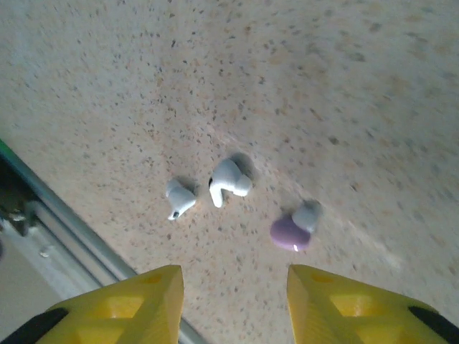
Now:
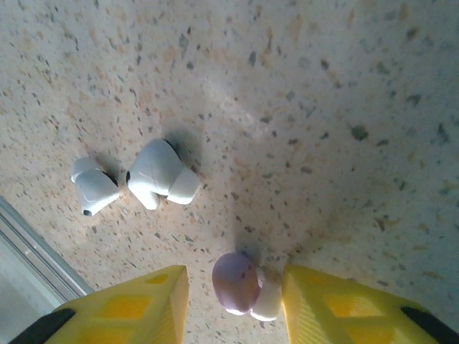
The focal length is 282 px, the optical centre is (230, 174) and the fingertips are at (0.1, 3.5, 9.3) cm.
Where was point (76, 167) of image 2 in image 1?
[168, 185]
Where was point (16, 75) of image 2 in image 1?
[127, 135]
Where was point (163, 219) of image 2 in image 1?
[224, 215]
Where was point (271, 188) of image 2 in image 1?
[293, 178]
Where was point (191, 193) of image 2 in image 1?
[247, 188]
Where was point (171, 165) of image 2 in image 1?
[235, 172]
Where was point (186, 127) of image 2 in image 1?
[241, 151]
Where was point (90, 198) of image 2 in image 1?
[179, 204]
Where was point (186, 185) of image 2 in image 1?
[244, 182]
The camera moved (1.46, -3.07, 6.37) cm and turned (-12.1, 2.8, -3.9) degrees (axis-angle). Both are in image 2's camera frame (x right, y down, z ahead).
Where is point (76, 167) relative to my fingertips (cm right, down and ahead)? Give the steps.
Same point in image 1: (168, 185)
Lens distortion: small
Corrected for the turn = (168, 185) rotated by (12.1, -2.8, 3.9) degrees = (154, 120)
Disparity in x = 154 - 76 = 78 px
Pixels from centre = 154 - 230 = -76 px
Depth = (focal length × move right - pixels from centre × move ahead) / disparity = (282 × 1.46 - (-76) × 6.37) / 78 = (411.72 - (-484.12)) / 78 = 895.84 / 78 = 11.5 cm
Right of the camera = (x - centre x) × depth / focal length = (76 - 230) × 11.5 / 282 = -6.3 cm
Down from the camera = (y - centre y) × depth / focal length = (167 - 174) × 11.5 / 282 = -0.3 cm
From the fingertips = (right, down, depth) - fingertips = (-6.3, -0.3, 11.5) - (0.1, 3.5, 9.3) = (-6.4, -3.8, 2.2) cm
Between the fingers? no
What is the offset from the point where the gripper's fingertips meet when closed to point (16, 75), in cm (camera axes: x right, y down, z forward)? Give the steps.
Same point in image 1: (127, 135)
Lens distortion: small
Corrected for the turn = (127, 135) rotated by (12.1, -2.8, 3.9) degrees = (110, 62)
Disparity in x = 110 - 16 = 94 px
Pixels from centre = 110 - 230 = -120 px
Depth = (focal length × move right - pixels from centre × move ahead) / disparity = (282 × 1.46 - (-120) × 6.37) / 94 = (411.72 - (-764.4)) / 94 = 1176.12 / 94 = 12.5 cm
Right of the camera ≈ -9.6 cm
Down from the camera ≈ -4.5 cm
From the fingertips = (right, down, depth) - fingertips = (-9.6, -4.5, 12.5) - (0.1, 3.5, 9.3) = (-9.7, -8.0, 3.2) cm
Between the fingers? no
